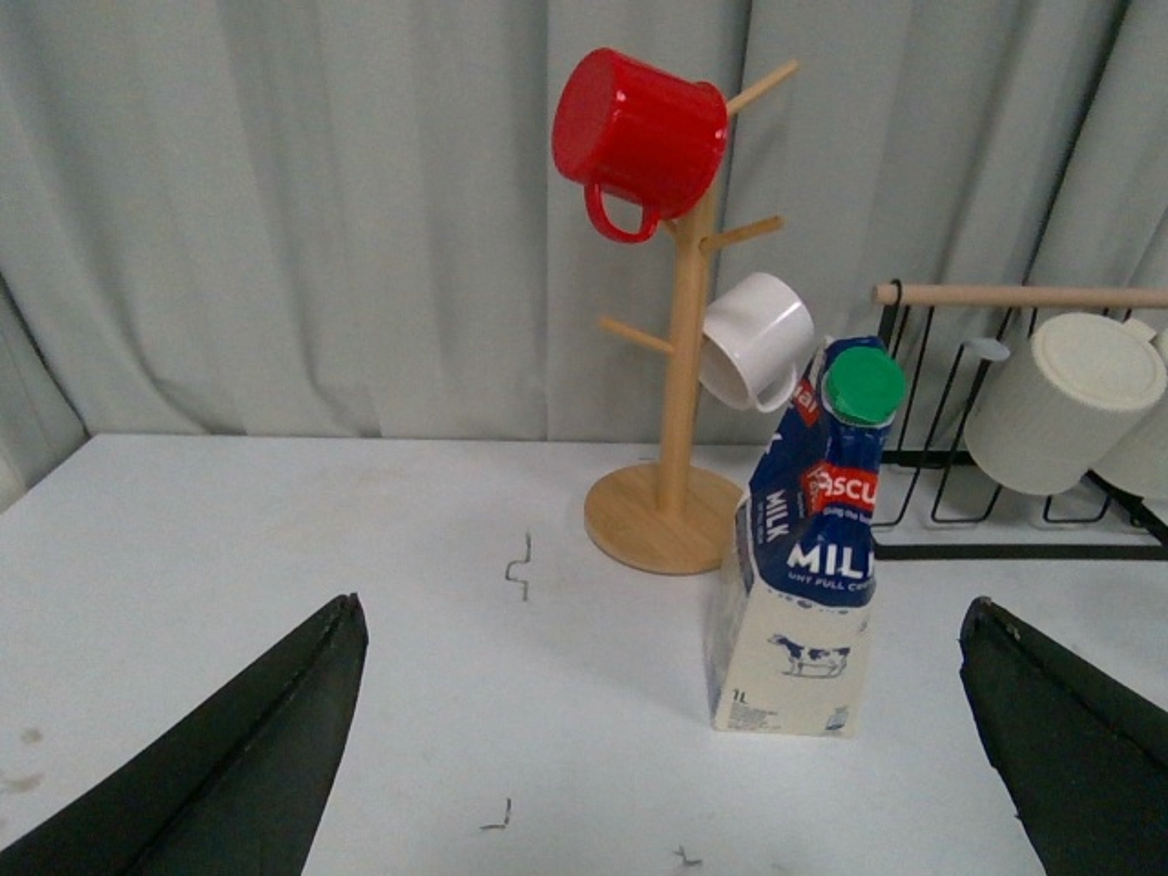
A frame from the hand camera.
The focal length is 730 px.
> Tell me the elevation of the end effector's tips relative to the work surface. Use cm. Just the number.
25.9
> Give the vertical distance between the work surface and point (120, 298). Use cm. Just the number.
13.7
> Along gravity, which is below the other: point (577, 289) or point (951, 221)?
point (577, 289)
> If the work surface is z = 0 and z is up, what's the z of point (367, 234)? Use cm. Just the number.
19.2
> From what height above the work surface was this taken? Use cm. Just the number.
33.0
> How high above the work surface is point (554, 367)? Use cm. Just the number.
8.6
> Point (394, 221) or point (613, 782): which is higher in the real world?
point (394, 221)
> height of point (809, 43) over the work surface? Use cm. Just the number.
31.6
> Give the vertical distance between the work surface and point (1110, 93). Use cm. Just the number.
29.1
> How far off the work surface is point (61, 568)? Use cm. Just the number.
0.0
